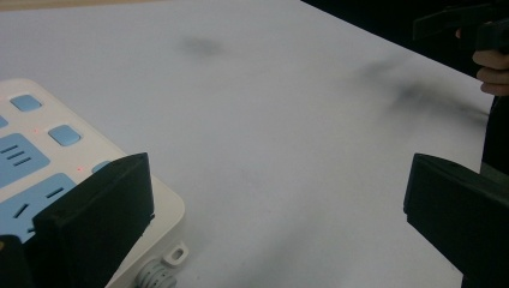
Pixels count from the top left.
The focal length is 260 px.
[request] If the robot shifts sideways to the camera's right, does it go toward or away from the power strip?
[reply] away from
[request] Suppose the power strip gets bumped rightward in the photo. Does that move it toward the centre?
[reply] yes
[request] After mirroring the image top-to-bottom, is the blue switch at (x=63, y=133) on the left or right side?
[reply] left
